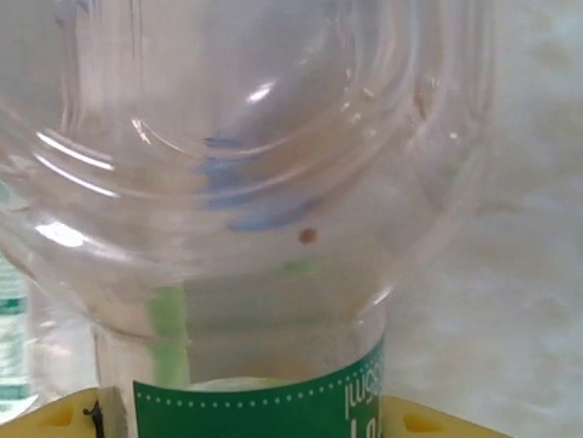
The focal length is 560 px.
Give the range difference of the spot at pixel x=559, y=340 relative to the spot at pixel x=17, y=370. Measure in inches.

1.4 in

Please tell me whether the spot at pixel x=64, y=347 or the spot at pixel x=539, y=180 is farther from the camera.

The spot at pixel x=539, y=180

Based on this photo, what's the distance between the spot at pixel x=64, y=347 and the spot at pixel x=17, y=370? Measure in inches.

0.6 in

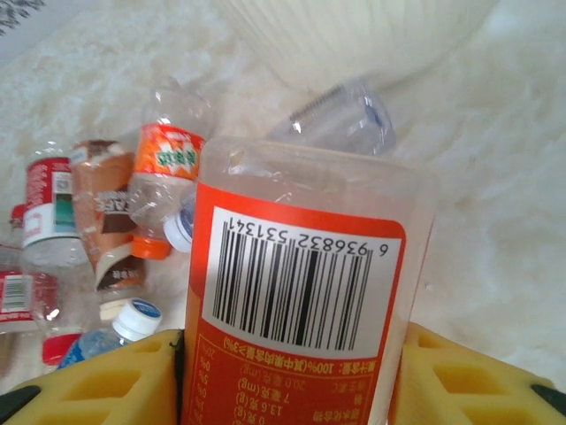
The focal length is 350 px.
Give the range difference of the spot at pixel x=95, y=199 relative to the spot at pixel x=559, y=218. Measure in inches.

3.8 in

Please tell me whether the spot at pixel x=525, y=243 or the spot at pixel x=203, y=34 is farther from the camera.

The spot at pixel x=203, y=34

Based on this photo, what's the distance between the spot at pixel x=559, y=218 and the spot at pixel x=203, y=34? Measure in inches.

14.6 in

